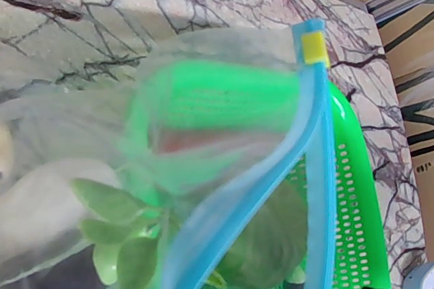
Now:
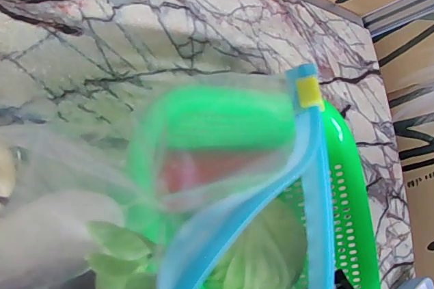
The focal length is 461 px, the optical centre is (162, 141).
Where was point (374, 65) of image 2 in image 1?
[380, 50]
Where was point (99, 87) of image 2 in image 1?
[99, 70]
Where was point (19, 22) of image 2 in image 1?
[18, 8]
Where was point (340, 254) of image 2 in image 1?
[346, 235]
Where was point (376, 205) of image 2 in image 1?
[385, 190]
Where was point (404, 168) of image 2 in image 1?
[413, 153]
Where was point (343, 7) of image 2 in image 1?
out of view
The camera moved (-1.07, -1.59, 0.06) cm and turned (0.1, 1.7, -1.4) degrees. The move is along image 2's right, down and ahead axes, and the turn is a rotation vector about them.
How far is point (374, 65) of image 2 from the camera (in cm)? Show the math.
Same point in image 1: (380, 50)
Lens distortion: too large to triangulate
Depth: about 73.6 cm
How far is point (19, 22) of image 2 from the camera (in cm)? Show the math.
Same point in image 1: (18, 8)
Lens distortion: too large to triangulate
Depth: about 35.2 cm
